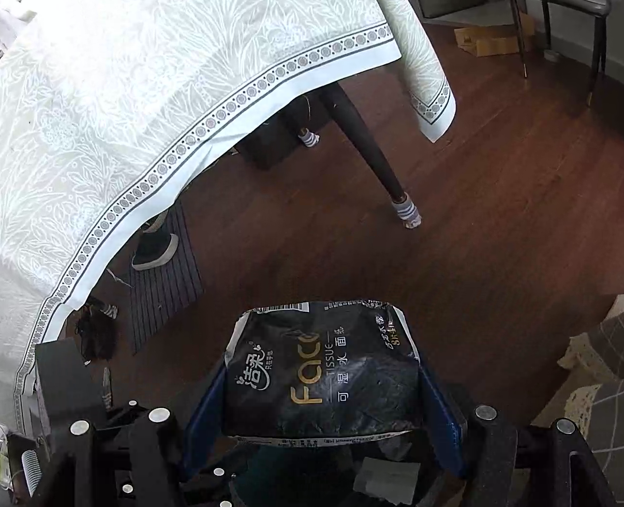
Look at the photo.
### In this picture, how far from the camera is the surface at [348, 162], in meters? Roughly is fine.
0.90 metres

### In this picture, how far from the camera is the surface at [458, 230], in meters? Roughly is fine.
0.62 metres

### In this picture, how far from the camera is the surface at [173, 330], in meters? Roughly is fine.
0.84 metres

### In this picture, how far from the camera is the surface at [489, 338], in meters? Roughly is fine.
0.47 metres

